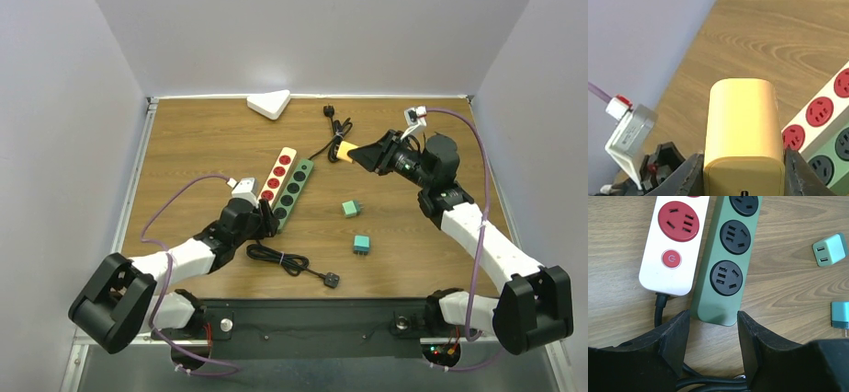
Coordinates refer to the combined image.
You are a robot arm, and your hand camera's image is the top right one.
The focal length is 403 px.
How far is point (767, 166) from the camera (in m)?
0.128
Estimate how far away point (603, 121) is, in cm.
80.0
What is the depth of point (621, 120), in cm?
37.8
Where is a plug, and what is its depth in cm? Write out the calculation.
Position in the image: (744, 151)
Edges: (704, 155), (782, 155)
Span in the image = 782 − 704 = 78 px
True span ≈ 2.5 cm
Depth = focal length × true span ÷ span in the image = 403 × 2.5 ÷ 78 = 12.9 cm
